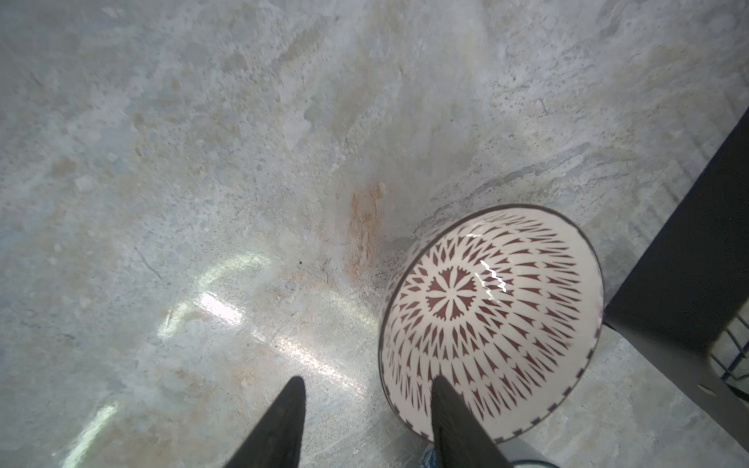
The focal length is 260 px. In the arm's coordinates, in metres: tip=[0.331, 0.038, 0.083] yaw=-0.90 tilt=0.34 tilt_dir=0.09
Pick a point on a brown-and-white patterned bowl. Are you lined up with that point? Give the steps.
Brown-and-white patterned bowl: pixel (490, 315)
Going straight down, the gripper lands at: (344, 305)
Offset right in the picture: about 0.087 m
Offset up in the picture: about -0.006 m
Picture right, in the arm's axes = (cos(yaw), sin(yaw)) = (cos(-0.90), sin(-0.90)) = (0.622, -0.783)
Picture up, in the arm's axes = (-sin(yaw), cos(yaw)) = (0.783, 0.622)
Move = offset right * picture right + offset up * picture up = 0.087 * (0.622, -0.783) + (-0.006) * (0.783, 0.622) = (0.049, -0.072) m
Target = tip + move = (0.331, 0.038) + (0.049, -0.072) = (0.380, -0.034) m
Distance to move = sqrt(0.049^2 + (-0.072)^2) = 0.087 m
Lined up (within 0.02 m)? 0.087 >= 0.02, so no
